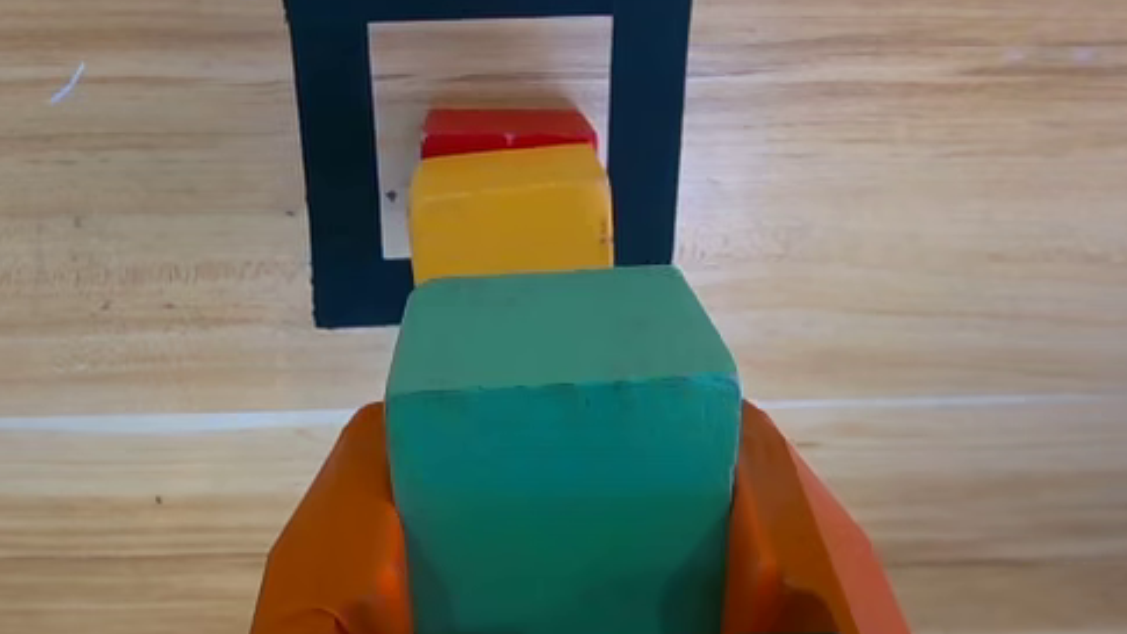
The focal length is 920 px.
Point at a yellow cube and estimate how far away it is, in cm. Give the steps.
Location: (510, 214)
Edge pixels: (411, 220), (610, 204)
Span in the image = √((610 - 411)² + (220 - 204)²) = 200 px
Actual span ≈ 3.8 cm
Depth = focal length × actual span / span in the image = 920 × 3.8 / 200 = 17.5 cm
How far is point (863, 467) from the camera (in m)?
0.289
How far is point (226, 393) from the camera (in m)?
0.273
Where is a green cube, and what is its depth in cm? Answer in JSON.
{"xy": [563, 454], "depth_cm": 10.7}
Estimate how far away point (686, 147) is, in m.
0.246
